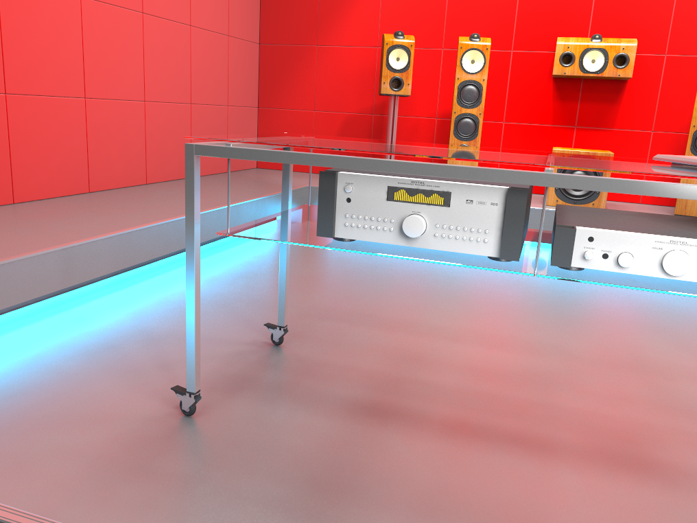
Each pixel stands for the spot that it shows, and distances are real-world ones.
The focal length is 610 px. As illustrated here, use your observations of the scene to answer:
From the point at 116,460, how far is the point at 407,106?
3832mm

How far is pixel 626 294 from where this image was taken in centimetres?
289

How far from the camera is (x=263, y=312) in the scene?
7.63 ft

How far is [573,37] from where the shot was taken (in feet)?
13.8

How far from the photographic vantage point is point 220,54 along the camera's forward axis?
4.41m

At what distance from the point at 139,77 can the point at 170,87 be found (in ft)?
1.02

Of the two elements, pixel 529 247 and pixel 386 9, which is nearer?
pixel 529 247

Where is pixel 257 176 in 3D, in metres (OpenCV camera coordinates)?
(-0.69, -0.65, 4.60)

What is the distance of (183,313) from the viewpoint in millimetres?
2267

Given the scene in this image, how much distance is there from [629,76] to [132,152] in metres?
3.17

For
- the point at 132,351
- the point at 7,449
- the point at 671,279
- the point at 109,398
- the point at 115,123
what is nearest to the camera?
the point at 671,279

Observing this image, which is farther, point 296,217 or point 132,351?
point 132,351

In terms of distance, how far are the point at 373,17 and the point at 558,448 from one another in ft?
12.8

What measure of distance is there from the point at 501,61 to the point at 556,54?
440 millimetres

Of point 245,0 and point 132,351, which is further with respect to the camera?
point 245,0

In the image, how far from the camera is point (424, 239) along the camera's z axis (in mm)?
1267

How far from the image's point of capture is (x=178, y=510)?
1173 mm

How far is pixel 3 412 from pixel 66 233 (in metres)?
0.98

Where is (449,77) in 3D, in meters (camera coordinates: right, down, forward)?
(0.75, -1.36, 4.52)

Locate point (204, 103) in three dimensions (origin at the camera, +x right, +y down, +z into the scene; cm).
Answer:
(-101, -112, 429)

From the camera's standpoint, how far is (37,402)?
155 centimetres

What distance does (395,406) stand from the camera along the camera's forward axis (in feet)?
5.38

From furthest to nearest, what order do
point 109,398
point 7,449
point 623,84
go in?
point 623,84, point 109,398, point 7,449
